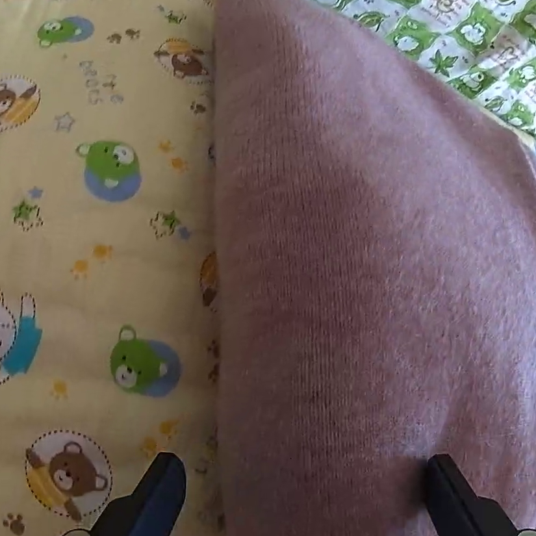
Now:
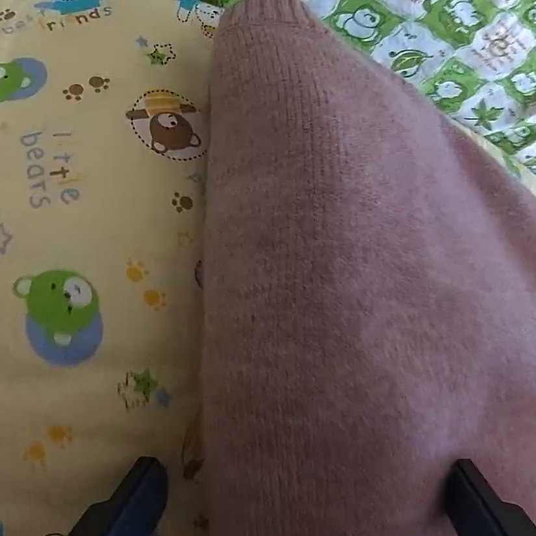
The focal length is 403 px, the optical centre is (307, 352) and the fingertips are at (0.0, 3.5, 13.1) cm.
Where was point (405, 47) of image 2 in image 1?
[365, 9]
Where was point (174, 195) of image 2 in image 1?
[192, 103]
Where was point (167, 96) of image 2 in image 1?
[182, 43]
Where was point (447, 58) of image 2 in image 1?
[401, 17]
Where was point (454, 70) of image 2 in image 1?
[409, 26]
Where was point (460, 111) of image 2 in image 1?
[419, 61]
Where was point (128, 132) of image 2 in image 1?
[156, 63]
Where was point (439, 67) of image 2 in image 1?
[396, 25]
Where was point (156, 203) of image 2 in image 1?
[179, 106]
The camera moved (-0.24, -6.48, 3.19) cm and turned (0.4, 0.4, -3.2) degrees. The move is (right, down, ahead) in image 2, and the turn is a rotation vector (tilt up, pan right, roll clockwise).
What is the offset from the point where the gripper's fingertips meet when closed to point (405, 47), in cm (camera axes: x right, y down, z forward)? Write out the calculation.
In image 1: (365, 9)
Lens distortion: too large to triangulate
Depth ≈ 17.9 cm
Right of the camera ≈ 5.7 cm
Down from the camera ≈ -17.7 cm
Offset = (right, down, depth) − fingertips = (5.7, -17.7, 17.9) − (0.0, 3.5, 13.1) = (5.7, -21.2, 4.8) cm
Would the fingertips close on that exact spot? no
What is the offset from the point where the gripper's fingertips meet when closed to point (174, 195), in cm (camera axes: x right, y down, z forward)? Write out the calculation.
In image 1: (192, 103)
Lens distortion: too large to triangulate
Depth ≈ 12.5 cm
Right of the camera ≈ -4.5 cm
Down from the camera ≈ -5.4 cm
Offset = (right, down, depth) − fingertips = (-4.5, -5.4, 12.5) − (0.0, 3.5, 13.1) = (-4.5, -8.9, -0.6) cm
Would the fingertips close on that exact spot? no
